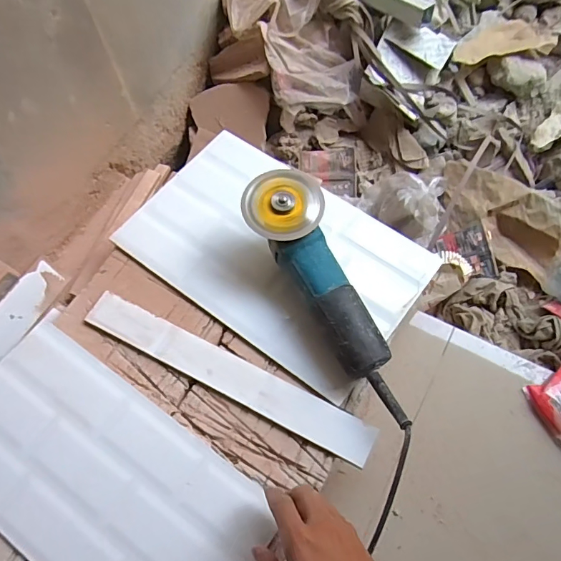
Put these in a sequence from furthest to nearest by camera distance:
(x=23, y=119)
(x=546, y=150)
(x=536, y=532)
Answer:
(x=546, y=150), (x=23, y=119), (x=536, y=532)

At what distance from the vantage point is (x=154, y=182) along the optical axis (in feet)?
2.497

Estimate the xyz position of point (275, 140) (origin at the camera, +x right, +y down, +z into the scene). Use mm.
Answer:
(-6, -250, 826)

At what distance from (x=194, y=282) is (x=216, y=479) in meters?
0.253

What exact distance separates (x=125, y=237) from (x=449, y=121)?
0.585 metres

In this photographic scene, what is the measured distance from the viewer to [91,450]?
0.507 meters

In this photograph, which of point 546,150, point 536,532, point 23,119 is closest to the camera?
point 536,532

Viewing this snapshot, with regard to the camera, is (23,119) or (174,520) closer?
(174,520)

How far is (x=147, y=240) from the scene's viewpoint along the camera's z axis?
630 millimetres

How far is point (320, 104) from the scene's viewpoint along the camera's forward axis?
0.776 m

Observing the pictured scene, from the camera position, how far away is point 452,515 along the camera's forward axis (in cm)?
51.3

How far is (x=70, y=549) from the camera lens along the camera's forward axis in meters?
0.455

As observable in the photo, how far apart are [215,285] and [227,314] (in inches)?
1.85

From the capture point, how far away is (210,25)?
816 millimetres

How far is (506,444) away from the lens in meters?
0.550

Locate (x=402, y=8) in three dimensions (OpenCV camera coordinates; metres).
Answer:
(0.199, -0.431, 0.731)

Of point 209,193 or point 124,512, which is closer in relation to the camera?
point 124,512

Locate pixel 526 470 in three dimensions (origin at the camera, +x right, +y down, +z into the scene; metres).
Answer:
(0.323, 0.251, 0.534)

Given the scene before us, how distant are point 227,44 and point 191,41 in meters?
0.071

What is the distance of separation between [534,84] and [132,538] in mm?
894

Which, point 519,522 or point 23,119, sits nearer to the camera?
point 519,522

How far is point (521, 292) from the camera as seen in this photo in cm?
70.9

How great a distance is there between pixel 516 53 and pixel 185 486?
0.841m
